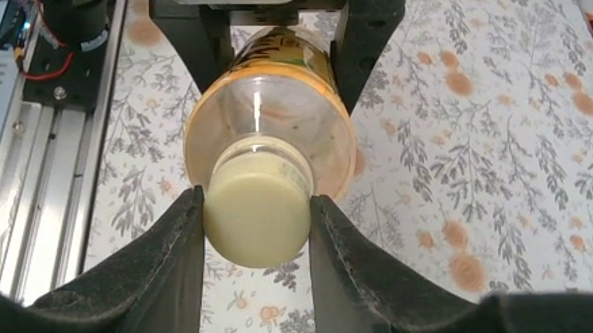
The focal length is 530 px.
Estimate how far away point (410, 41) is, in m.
0.720
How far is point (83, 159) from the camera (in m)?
0.512
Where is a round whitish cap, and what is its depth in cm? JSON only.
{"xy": [257, 199], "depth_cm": 14.0}
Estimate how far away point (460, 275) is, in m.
0.548
